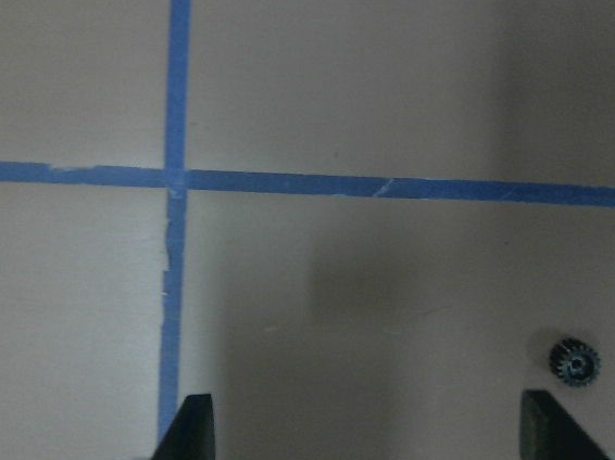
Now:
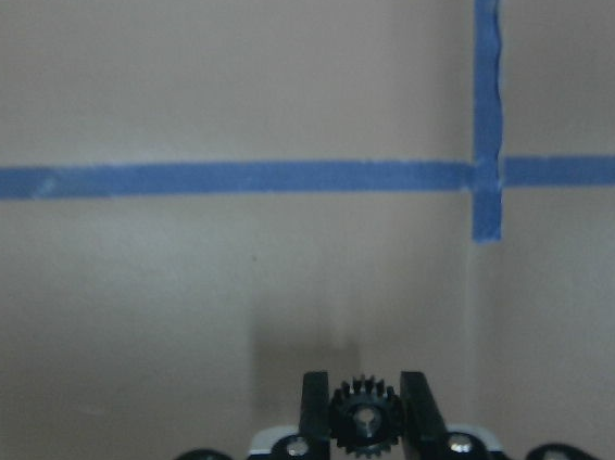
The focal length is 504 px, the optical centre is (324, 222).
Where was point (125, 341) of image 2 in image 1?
[419, 290]
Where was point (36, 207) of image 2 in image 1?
[374, 202]
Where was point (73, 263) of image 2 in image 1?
[393, 238]
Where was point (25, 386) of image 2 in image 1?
[354, 314]
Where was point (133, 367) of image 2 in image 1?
[422, 307]
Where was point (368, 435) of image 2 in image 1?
on the gripper
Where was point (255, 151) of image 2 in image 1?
[515, 175]
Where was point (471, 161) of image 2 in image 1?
out of view
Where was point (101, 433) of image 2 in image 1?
[398, 347]
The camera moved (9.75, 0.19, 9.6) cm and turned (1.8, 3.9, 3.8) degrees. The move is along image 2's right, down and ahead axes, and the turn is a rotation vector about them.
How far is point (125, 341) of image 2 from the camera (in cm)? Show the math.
In image 1: (419, 290)
Lens distortion: small
Without the rotation = (419, 290) rotated by (-1.8, -3.9, -3.8) degrees = (389, 300)
Disparity in x = 389 - 125 = 264 px
Pixels from centre = 389 - 324 = 65 px
Depth = (focal length * move right - pixels from centre * move ahead) / disparity = (504 * 9.75 - 65 * 9.6) / 264 = (4914 - 624) / 264 = 4290 / 264 = 16.2 cm
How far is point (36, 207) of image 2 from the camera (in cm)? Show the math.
In image 1: (374, 202)
Lens distortion: small
Without the rotation = (374, 202) rotated by (-1.8, -3.9, -3.8) degrees = (339, 216)
Disparity in x = 339 - 36 = 303 px
Pixels from centre = 339 - 324 = 15 px
Depth = (focal length * move right - pixels from centre * move ahead) / disparity = (504 * 9.75 - 15 * 9.6) / 303 = (4914 - 144) / 303 = 4770 / 303 = 15.7 cm
